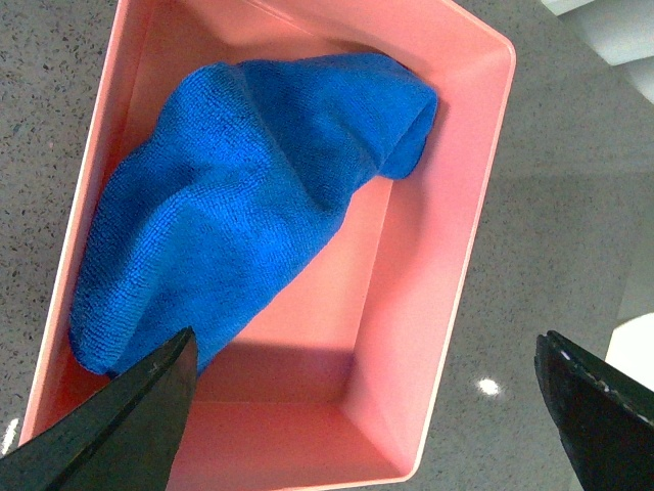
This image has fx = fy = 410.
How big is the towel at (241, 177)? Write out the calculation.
True size: about 27.8 cm
Opposite edges: (70, 342), (371, 54)
Size in the image = sqrt((371 - 70)^2 + (342 - 54)^2) = 417 px
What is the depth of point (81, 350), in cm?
20.2
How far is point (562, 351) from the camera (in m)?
0.089
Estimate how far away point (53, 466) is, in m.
0.059
